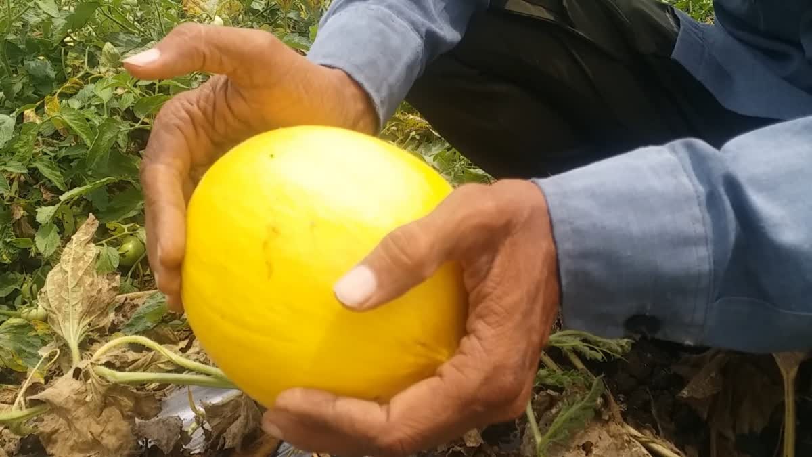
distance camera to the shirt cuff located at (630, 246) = 0.500 meters
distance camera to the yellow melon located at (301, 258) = 0.487 meters
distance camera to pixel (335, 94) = 0.613 meters
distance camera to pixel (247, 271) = 0.495 meters
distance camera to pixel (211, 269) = 0.508 meters
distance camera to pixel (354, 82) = 0.630 meters
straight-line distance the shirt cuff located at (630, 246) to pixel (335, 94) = 0.198 meters
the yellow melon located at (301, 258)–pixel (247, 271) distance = 0.027 meters
